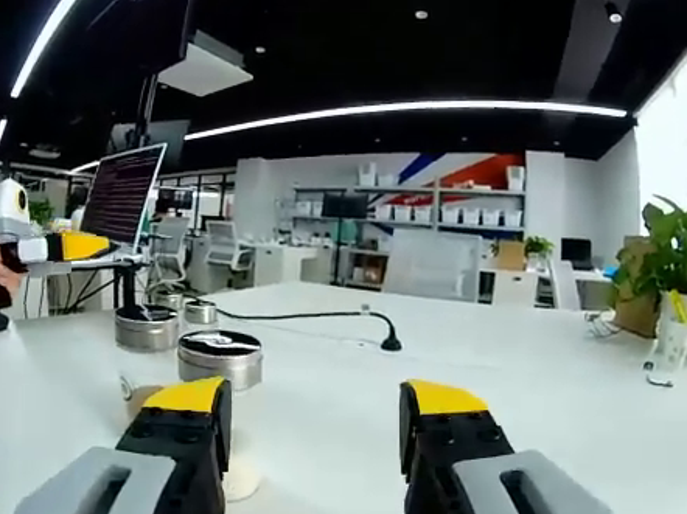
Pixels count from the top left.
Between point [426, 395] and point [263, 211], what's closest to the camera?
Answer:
Point [426, 395] is closer to the camera.
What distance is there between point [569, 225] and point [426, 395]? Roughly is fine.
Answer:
It's about 528 centimeters.
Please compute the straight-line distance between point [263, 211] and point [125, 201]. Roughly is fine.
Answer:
Around 481 centimeters.
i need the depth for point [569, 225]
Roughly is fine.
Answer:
About 410 centimeters from the camera.
